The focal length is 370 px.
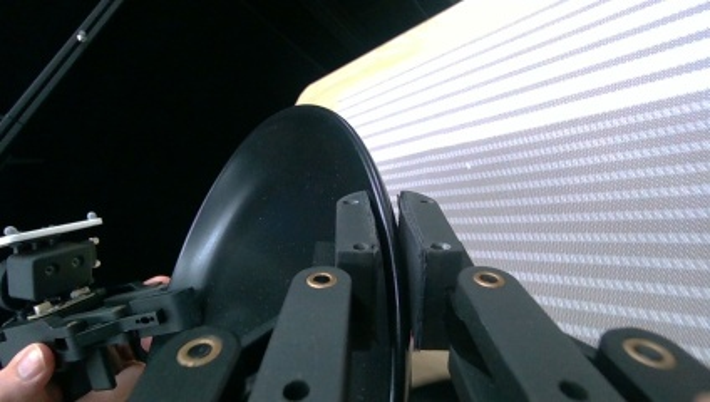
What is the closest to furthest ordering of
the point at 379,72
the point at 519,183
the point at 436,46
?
the point at 519,183 → the point at 436,46 → the point at 379,72

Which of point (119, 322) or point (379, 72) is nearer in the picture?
point (119, 322)

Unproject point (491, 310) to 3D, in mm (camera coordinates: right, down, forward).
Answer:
(23, 19, 61)

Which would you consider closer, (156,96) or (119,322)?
(119,322)

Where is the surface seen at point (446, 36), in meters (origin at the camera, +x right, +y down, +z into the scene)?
(0.105, -0.189, 0.416)

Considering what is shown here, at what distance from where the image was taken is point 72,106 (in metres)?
1.052

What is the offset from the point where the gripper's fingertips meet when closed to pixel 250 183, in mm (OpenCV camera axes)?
(-70, -17, 101)

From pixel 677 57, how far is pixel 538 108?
80mm

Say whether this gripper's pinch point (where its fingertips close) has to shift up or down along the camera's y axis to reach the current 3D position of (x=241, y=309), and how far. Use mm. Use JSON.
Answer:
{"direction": "down", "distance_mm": 53}

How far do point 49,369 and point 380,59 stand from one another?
47.7cm

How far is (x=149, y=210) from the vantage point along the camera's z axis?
123.7 centimetres

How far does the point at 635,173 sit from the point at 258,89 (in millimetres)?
1309

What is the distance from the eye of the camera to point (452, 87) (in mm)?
360

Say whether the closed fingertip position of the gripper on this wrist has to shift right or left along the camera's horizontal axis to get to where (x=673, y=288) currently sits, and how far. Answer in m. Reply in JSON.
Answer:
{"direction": "right", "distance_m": 0.138}

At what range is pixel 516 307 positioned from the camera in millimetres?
62

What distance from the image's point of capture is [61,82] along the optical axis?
40.25 inches

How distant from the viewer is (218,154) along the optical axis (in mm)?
1322

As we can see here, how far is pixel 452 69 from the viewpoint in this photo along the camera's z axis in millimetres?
376

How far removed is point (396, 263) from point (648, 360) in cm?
4.9

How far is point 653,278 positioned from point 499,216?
9.3 cm

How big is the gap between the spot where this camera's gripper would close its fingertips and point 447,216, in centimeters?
18.5

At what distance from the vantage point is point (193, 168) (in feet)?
4.214

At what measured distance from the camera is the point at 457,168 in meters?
0.302

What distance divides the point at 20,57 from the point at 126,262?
25.92 inches

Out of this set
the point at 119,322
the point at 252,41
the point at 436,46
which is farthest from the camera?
the point at 252,41

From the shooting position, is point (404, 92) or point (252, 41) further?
point (252, 41)

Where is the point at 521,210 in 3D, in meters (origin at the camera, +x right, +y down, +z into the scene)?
(0.111, 0.006, 0.241)
